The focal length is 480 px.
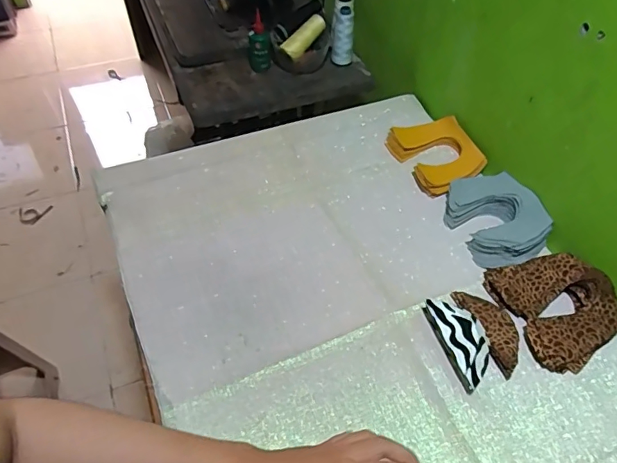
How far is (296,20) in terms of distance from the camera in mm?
1004

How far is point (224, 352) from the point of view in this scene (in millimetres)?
616

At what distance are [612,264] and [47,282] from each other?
1.527 metres

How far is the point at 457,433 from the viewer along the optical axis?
552mm

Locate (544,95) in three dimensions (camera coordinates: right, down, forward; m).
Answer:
(0.322, -0.185, 0.652)

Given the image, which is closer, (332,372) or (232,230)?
(332,372)

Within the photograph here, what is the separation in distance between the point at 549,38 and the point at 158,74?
1.984 m

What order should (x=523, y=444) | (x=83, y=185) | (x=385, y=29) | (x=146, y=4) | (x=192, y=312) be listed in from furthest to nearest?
(x=83, y=185) > (x=146, y=4) > (x=385, y=29) > (x=192, y=312) > (x=523, y=444)

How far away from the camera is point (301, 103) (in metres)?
0.984

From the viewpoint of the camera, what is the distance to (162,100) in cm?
217.1

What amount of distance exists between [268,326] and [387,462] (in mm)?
290

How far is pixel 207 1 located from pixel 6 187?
1112mm

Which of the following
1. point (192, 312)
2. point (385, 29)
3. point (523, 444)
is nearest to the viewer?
point (523, 444)

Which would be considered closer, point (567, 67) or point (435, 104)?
point (567, 67)

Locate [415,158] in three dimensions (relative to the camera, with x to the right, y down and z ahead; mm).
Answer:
(189, -128, 851)

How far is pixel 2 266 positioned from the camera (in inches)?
61.06

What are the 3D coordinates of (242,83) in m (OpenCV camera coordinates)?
(-0.134, -0.300, 0.990)

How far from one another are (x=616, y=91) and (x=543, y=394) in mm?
370

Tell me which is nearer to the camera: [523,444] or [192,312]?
[523,444]

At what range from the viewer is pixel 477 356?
0.580m

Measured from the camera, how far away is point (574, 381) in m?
0.595

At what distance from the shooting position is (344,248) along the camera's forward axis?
72.4 cm

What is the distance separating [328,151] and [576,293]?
453 mm
